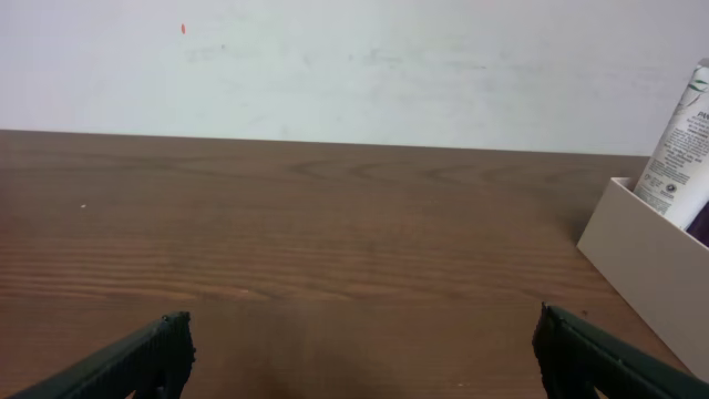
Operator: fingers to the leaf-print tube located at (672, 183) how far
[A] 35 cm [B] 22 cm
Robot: A
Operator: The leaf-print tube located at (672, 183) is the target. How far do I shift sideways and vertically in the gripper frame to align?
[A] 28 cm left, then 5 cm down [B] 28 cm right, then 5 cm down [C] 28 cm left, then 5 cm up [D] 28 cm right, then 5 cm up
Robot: B
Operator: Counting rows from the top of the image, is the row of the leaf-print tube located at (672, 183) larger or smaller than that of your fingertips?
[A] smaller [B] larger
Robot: A
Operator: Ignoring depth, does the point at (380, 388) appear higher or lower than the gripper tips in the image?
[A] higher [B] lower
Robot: B
